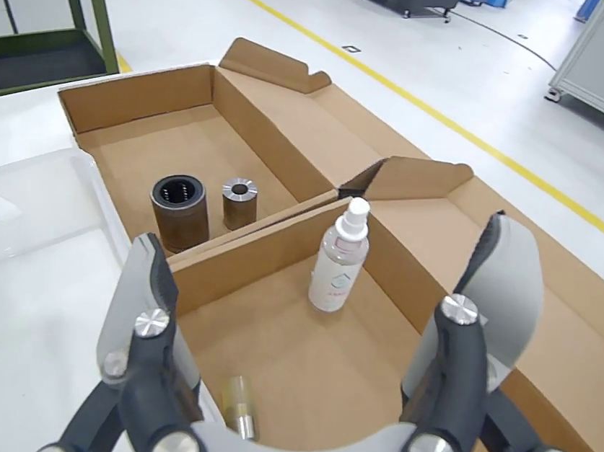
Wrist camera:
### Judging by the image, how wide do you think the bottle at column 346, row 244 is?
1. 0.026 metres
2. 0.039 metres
2

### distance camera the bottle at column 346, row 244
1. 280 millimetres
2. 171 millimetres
1

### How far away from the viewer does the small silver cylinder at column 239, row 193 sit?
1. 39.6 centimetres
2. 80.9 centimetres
1

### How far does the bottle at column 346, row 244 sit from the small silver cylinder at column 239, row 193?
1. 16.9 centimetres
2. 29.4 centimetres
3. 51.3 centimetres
1

